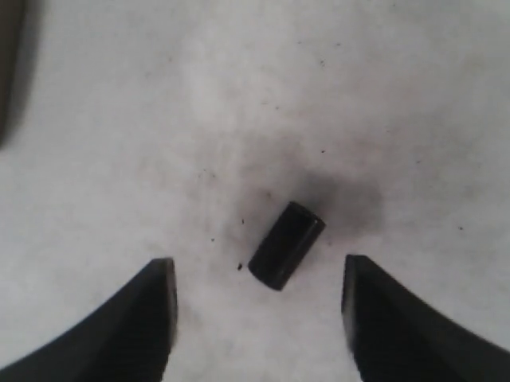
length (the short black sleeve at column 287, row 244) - 3.4 centimetres
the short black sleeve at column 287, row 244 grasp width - 1.7 centimetres
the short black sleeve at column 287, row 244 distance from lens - 15.2 centimetres
